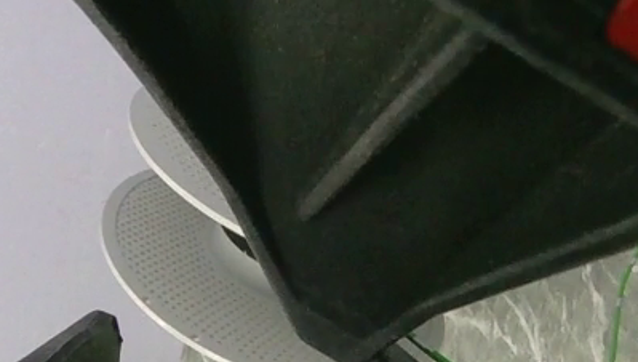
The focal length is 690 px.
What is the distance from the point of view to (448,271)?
0.299ft

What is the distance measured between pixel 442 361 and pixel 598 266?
0.10 metres

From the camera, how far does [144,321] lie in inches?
25.03

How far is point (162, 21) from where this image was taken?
0.251 ft

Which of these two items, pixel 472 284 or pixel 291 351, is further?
pixel 291 351

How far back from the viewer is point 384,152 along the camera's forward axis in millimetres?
82

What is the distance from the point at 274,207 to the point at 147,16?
32 mm

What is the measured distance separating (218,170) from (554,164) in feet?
0.13

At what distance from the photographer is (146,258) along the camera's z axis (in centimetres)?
32.8

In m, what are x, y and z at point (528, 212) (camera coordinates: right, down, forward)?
(0.023, 0.004, 0.077)

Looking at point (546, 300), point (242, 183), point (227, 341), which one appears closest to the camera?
point (242, 183)

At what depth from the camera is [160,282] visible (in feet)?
1.04

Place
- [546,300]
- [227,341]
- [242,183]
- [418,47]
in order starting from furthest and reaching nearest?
[546,300]
[227,341]
[242,183]
[418,47]

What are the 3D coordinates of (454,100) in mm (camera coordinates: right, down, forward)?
(14, -8, 73)

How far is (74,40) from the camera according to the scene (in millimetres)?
507

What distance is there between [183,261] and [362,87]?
27.4 centimetres

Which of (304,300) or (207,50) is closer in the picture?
(207,50)

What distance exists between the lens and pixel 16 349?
1.863ft

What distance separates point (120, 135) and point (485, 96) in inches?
20.35

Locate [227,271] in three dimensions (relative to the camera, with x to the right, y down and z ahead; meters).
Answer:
(-0.047, 0.046, 0.346)

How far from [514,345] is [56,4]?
381 millimetres

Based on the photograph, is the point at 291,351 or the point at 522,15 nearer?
the point at 522,15

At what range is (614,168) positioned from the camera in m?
0.07
